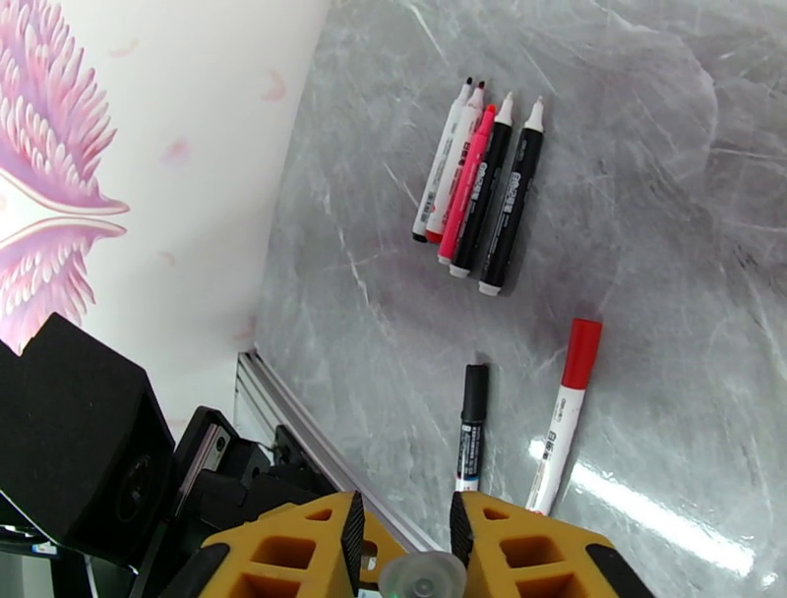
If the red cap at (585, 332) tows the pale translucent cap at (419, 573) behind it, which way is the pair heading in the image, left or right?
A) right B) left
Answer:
A)
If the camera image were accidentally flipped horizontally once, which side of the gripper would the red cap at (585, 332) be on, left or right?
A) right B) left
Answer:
B)
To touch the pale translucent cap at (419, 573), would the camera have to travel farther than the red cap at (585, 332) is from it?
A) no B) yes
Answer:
A)
